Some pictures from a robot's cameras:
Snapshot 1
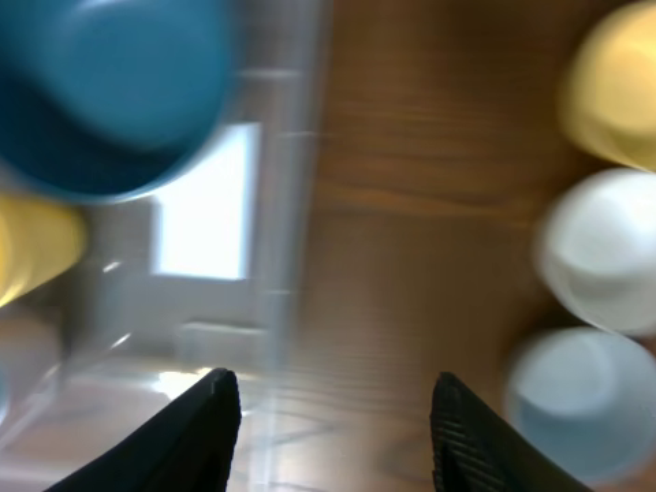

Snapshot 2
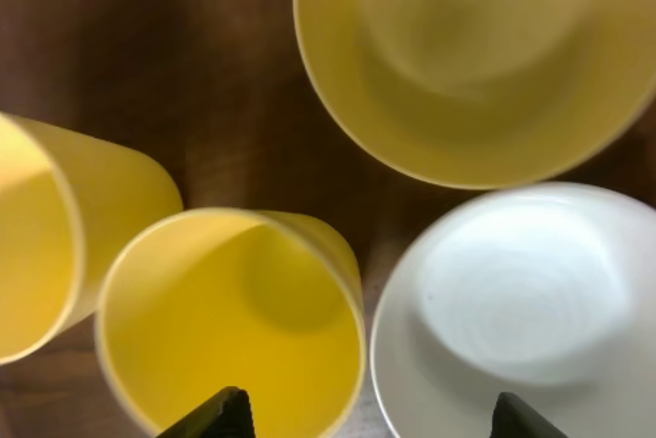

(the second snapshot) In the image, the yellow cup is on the left.
